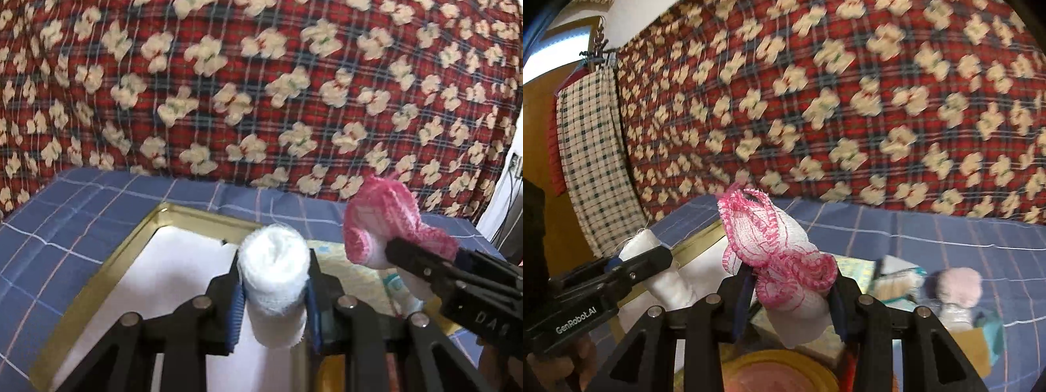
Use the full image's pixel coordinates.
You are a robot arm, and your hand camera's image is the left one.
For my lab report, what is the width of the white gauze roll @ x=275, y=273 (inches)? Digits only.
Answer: 1.0
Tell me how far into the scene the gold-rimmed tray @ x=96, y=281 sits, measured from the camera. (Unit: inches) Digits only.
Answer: 6.7
